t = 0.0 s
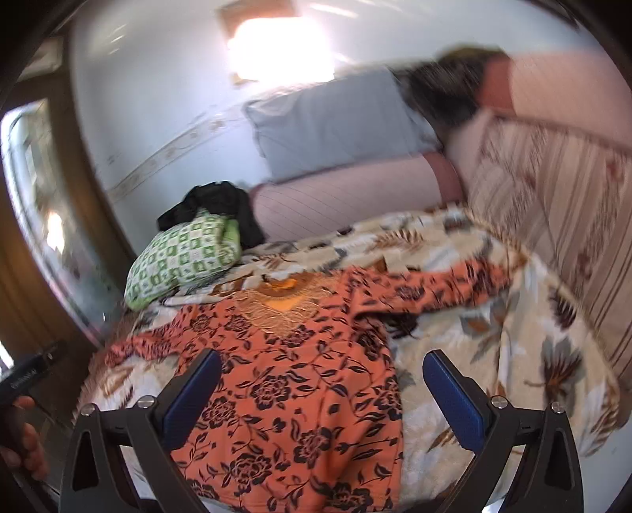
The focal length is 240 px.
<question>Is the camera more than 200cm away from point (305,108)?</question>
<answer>No</answer>
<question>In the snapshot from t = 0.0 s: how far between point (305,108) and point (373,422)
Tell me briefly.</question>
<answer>Measured point to point, point (305,108) and point (373,422) are 92.3cm apart.</answer>
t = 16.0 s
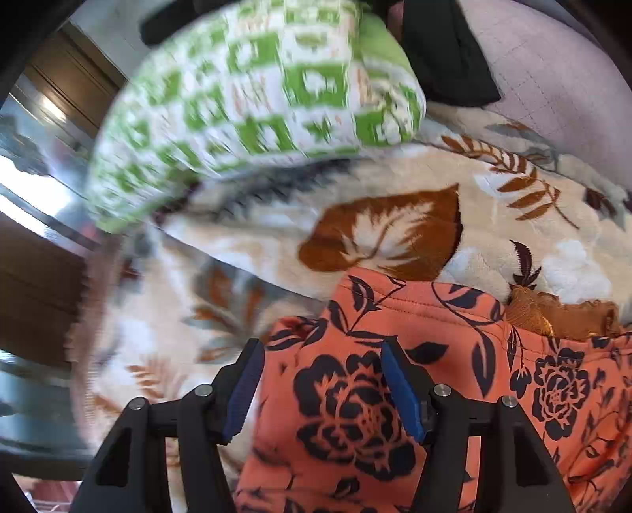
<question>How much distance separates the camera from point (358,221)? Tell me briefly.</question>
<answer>The z-distance from the camera to point (358,221) is 18.7cm.</answer>
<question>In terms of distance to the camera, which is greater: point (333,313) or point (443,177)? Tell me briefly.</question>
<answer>Between point (333,313) and point (443,177), the object deeper in the scene is point (443,177).</answer>
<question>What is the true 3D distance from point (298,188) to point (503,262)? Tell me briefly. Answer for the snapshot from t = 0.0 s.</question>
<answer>The vector from point (298,188) to point (503,262) has a length of 66.6cm.</answer>
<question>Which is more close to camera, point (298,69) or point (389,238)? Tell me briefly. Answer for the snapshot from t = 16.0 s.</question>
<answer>Between point (389,238) and point (298,69), the nearer to the camera turns out to be point (298,69).</answer>
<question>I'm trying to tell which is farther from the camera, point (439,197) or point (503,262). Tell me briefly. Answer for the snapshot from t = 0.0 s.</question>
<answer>Out of point (439,197) and point (503,262), the one further from the camera is point (439,197).</answer>
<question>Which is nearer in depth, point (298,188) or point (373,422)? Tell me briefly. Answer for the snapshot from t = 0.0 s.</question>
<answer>Between point (373,422) and point (298,188), the nearer to the camera turns out to be point (373,422).</answer>
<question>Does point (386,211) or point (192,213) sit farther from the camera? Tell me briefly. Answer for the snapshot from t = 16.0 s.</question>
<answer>Measured from the camera, the farther of point (386,211) and point (192,213) is point (192,213).</answer>
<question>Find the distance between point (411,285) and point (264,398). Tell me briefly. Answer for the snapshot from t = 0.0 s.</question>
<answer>The direct distance between point (411,285) and point (264,398) works out to 34.9cm.</answer>
